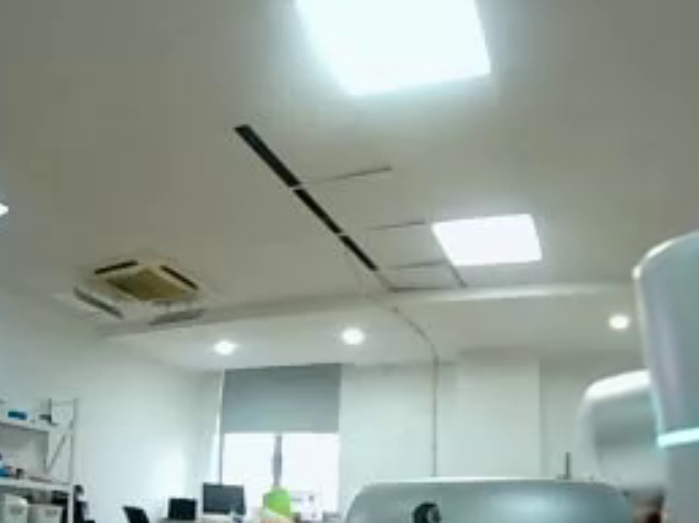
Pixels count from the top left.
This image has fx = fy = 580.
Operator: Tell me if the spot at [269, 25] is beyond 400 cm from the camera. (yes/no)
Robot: no
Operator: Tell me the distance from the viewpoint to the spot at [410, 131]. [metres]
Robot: 2.637 m
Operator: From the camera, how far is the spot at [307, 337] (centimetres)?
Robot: 523.9 cm
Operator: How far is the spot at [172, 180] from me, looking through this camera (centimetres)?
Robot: 307.3 cm
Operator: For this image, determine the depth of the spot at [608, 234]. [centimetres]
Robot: 330.4 cm
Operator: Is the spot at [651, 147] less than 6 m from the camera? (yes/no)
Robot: yes
